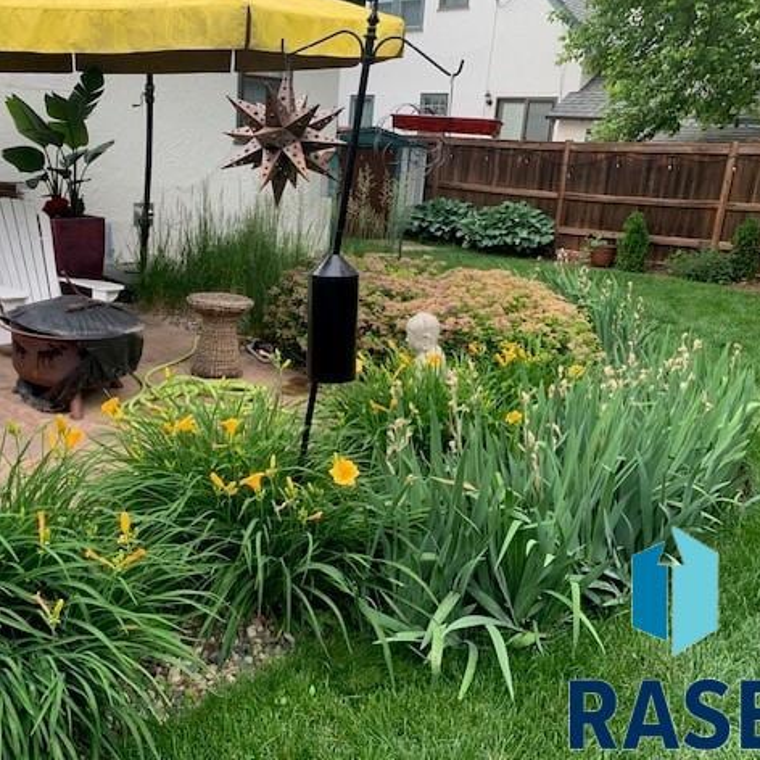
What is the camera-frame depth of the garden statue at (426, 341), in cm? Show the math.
Edge pixels: (421, 311), (426, 363)
Actual size parallel to the image plane ≈ 25.4 cm
Apparent size = √((426 − 421)² + (363 − 311)²) = 52 px
Focal length ≈ 830 px
Depth = focal length × actual size / apparent size = 830 × 25.4 / 52 = 405.4 cm
